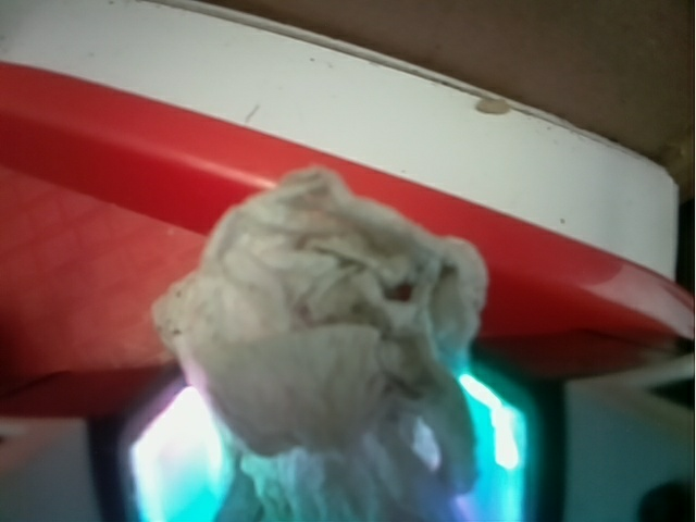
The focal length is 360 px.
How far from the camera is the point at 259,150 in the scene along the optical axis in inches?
2.30

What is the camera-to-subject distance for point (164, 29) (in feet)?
0.257

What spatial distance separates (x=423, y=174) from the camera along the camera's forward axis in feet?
0.255

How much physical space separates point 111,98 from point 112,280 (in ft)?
0.109

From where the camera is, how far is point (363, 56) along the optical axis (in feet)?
0.268

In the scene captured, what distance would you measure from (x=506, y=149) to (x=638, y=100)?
31mm

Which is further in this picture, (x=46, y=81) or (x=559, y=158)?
(x=559, y=158)

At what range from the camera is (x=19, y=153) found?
64mm

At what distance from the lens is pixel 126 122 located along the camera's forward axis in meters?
0.056

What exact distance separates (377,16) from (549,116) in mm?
47

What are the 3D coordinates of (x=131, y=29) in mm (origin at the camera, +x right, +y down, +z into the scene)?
(-46, -55, 78)

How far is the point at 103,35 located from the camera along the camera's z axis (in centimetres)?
7.7

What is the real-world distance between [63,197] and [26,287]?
0.063ft

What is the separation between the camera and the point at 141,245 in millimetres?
70

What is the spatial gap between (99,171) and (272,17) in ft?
0.173

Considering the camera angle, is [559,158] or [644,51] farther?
[559,158]

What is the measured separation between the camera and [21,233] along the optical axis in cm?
6.7

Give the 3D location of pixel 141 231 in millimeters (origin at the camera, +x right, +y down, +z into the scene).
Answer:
(-38, -7, 70)

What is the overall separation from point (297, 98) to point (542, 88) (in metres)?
0.056

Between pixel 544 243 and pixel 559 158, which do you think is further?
pixel 559 158

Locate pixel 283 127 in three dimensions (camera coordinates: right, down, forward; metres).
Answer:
(-0.010, -0.030, 0.077)
